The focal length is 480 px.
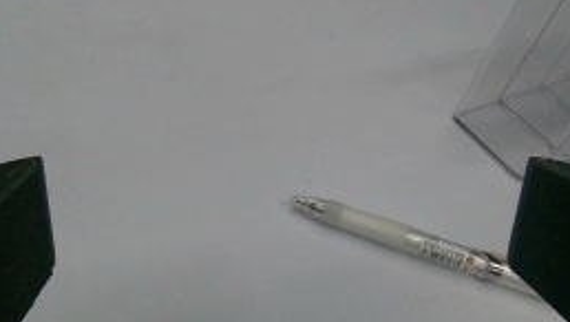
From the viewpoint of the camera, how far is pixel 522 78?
0.882ft

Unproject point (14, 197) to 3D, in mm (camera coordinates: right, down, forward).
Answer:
(-44, 6, 74)

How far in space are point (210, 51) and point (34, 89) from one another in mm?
108

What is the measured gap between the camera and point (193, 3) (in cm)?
33.8

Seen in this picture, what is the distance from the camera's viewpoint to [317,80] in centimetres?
30.1

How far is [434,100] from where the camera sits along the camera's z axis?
0.308 m

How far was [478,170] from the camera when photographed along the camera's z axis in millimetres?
270

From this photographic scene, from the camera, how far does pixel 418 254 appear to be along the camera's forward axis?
8.65 inches

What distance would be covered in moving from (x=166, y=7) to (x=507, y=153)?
23.5 cm

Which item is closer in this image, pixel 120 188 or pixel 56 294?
pixel 56 294

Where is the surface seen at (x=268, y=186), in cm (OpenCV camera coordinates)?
(-0.9, 1.3, 23.5)

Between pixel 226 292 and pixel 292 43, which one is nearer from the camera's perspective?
pixel 226 292

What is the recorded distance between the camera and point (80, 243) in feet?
0.636

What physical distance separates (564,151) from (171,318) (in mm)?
220

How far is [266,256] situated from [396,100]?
0.475ft

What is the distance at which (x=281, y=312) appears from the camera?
0.627 ft

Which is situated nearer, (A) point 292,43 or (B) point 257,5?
(A) point 292,43
